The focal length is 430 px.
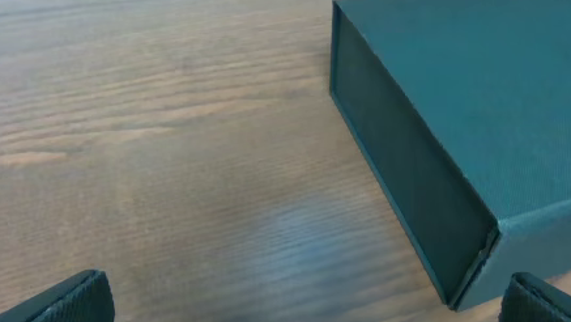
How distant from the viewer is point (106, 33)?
395mm

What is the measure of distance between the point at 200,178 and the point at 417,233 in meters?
0.14

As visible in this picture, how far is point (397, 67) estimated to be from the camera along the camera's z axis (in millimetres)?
217

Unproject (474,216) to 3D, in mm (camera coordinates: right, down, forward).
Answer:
(78, 23, 172)

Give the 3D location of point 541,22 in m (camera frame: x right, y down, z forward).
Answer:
(0.151, -0.081, 0.240)

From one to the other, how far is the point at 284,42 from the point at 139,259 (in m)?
0.22

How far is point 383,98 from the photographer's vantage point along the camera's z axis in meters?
0.23

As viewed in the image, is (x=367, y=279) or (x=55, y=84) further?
(x=55, y=84)

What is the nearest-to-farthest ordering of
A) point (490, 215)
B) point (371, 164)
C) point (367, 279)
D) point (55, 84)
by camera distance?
point (490, 215), point (367, 279), point (371, 164), point (55, 84)

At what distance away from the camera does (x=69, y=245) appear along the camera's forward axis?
253 millimetres

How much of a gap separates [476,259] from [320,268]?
8.6 centimetres

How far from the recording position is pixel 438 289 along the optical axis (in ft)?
0.73

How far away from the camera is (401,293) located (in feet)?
0.74

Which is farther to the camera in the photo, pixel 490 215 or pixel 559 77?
pixel 559 77

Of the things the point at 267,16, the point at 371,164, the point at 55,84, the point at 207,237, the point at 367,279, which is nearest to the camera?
the point at 367,279

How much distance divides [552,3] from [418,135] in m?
0.14

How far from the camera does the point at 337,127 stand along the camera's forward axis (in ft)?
1.00

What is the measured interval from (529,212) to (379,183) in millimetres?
115

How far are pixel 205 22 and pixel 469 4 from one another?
24.3cm

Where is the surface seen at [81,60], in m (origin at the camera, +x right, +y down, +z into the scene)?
(-0.175, -0.086, 0.369)

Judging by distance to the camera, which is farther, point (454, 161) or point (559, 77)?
point (559, 77)

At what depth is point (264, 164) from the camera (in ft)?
0.94

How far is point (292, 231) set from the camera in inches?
9.95
